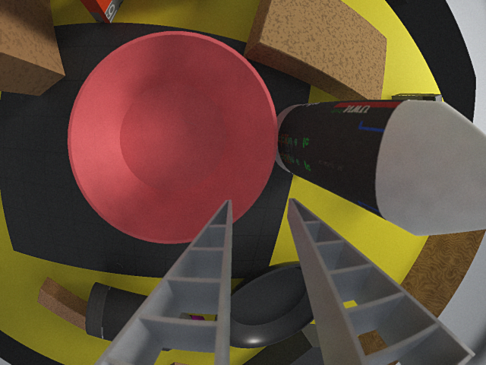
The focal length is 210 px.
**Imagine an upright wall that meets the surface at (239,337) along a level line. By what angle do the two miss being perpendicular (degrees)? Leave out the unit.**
55

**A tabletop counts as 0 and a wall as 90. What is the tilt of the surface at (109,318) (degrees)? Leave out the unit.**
45

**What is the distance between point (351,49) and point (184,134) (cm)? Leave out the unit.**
15.5

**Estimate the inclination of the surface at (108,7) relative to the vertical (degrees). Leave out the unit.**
0

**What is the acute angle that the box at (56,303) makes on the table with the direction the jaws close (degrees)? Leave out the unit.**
44

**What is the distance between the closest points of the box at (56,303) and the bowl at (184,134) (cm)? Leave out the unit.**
13.9

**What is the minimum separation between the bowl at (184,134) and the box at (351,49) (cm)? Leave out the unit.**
1.7

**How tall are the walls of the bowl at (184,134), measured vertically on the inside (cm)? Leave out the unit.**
3.1

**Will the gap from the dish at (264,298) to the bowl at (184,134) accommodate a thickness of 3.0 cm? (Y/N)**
Y.

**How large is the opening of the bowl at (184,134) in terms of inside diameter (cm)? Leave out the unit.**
13.1

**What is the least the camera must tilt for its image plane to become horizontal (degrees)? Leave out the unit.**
24

